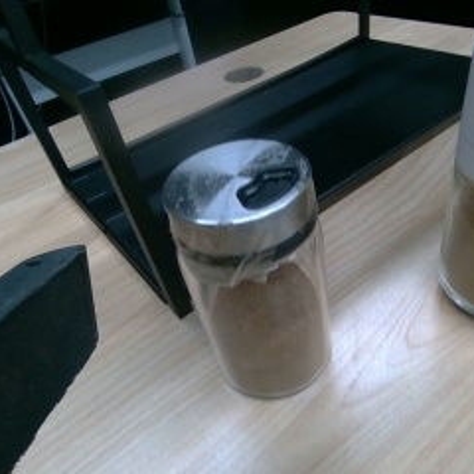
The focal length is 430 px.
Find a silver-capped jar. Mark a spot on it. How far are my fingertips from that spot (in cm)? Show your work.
Where the fingertips would meet: at (295, 262), depth ≈ 11.2 cm
Silver-capped jar: at (239, 202), depth ≈ 13.9 cm
Ahead = object depth − fingertip depth = 13.9 − 11.2 = 2.7 cm
Right of the fingertips ≈ -1.5 cm
Down from the fingertips ≈ -1.8 cm
Total distance = √(ahead² + right² + down²) = √(2.7² + (-1.5)² + (-1.8)²) = 3.6 cm
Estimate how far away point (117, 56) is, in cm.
186.8
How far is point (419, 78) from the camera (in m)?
0.416
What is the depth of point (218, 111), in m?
0.421
